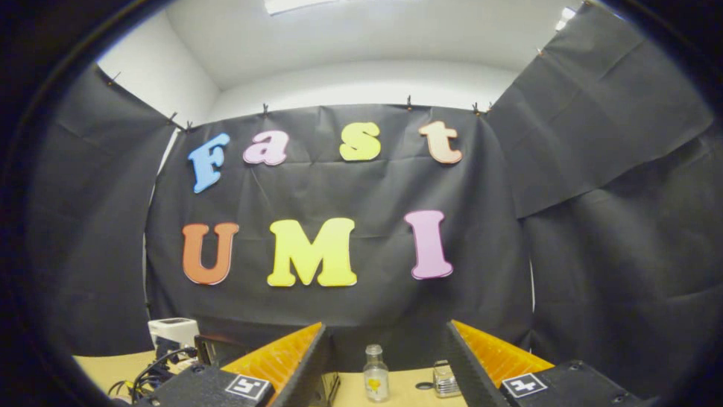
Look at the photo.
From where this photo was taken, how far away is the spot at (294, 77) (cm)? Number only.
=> 162.5
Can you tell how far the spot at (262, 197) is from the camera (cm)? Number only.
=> 98.5
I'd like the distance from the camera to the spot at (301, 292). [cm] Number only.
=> 82.4
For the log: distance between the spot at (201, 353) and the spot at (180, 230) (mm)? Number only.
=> 683
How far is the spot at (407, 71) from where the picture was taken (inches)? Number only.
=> 60.6
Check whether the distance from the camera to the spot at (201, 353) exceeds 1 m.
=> No
